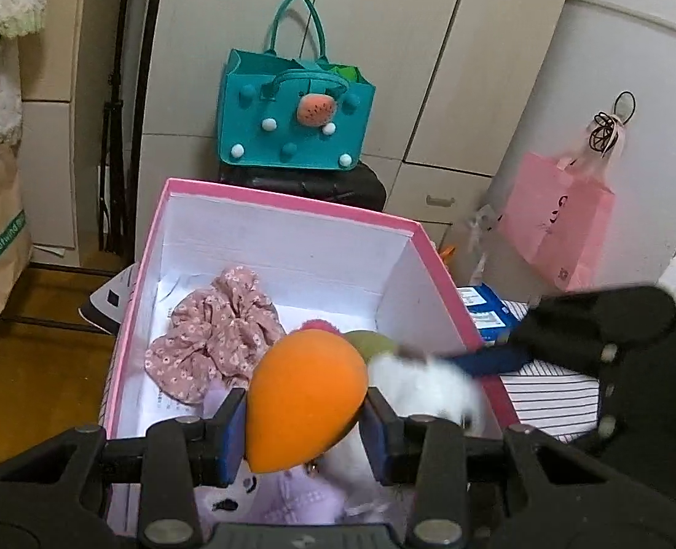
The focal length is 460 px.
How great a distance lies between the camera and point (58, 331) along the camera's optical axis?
3.340 ft

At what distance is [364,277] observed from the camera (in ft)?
1.26

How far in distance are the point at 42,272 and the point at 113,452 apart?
52.90 inches

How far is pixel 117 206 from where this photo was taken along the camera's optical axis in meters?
1.20

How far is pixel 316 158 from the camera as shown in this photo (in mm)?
902

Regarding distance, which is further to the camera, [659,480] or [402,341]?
[402,341]

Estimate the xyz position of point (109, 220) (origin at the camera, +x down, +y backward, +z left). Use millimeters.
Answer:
(-168, -1237, 674)

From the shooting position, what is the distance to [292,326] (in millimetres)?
374

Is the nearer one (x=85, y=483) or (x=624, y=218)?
(x=85, y=483)

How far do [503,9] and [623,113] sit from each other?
1.301 feet

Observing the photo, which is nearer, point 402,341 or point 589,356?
point 589,356

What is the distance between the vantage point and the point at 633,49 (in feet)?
2.76

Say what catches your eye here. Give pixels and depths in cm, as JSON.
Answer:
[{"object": "lilac plush", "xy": [289, 500], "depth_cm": 20.6}, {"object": "pink paper bag", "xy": [557, 226], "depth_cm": 101.4}, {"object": "orange egg-shaped soft toy", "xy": [305, 398], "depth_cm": 13.0}, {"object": "teal felt bag", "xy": [295, 116], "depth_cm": 82.8}, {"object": "open pink box", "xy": [295, 205], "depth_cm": 33.4}, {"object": "floral pink cloth", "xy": [216, 337], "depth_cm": 29.0}]

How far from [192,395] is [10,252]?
845 millimetres

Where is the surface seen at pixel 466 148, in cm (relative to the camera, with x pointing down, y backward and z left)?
(-35.7, -123.3, -36.6)

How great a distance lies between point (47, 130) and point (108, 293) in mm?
786

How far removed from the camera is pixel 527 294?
117.5cm

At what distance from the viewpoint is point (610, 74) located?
922 millimetres
